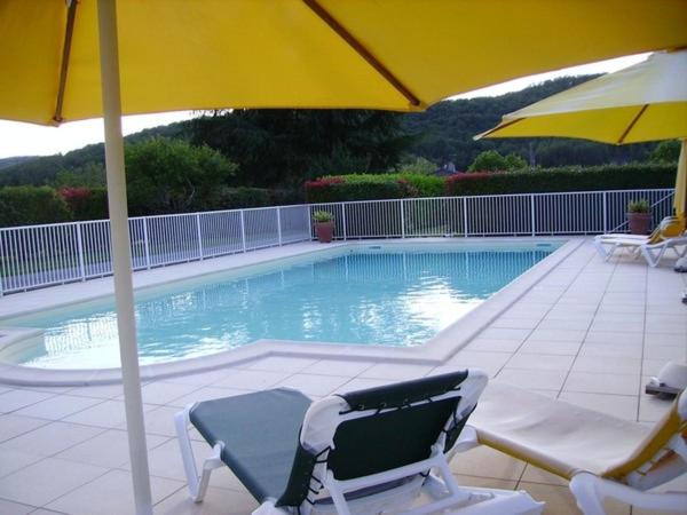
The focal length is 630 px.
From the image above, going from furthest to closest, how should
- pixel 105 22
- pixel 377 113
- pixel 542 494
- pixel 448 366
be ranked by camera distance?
pixel 377 113, pixel 448 366, pixel 542 494, pixel 105 22

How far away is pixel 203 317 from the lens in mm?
8727

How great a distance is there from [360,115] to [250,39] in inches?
894

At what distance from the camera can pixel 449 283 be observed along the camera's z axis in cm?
1062

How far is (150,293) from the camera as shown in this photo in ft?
33.9

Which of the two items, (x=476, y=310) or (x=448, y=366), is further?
(x=476, y=310)

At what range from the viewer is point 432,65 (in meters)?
2.52

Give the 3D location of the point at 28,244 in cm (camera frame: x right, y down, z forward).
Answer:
(-510, -21, 1026)

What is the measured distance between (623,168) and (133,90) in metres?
14.4

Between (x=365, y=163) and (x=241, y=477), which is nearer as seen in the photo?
(x=241, y=477)

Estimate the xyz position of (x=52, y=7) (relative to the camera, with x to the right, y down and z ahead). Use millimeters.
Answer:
(-1073, -921, 2334)

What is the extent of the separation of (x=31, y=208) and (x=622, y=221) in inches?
526

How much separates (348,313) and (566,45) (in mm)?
6676

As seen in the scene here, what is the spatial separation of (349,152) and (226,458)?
75.7 ft

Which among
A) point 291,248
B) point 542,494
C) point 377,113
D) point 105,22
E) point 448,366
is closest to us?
point 105,22

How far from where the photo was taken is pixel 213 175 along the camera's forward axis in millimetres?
17469

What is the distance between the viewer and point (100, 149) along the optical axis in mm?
29516

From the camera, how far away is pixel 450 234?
16.6 m

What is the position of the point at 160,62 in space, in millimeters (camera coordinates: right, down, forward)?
(-794, -849, 2758)

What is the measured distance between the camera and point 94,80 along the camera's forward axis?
288cm

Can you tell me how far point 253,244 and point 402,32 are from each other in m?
13.1

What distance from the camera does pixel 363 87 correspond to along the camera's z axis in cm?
287

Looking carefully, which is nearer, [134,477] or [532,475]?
[134,477]
